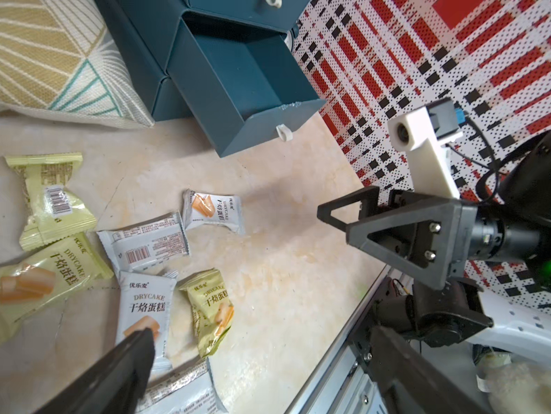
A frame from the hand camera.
fingertips to the yellow cookie packet @ x=204, y=287 under 40 centimetres? Reply YES or NO.
Answer:
YES
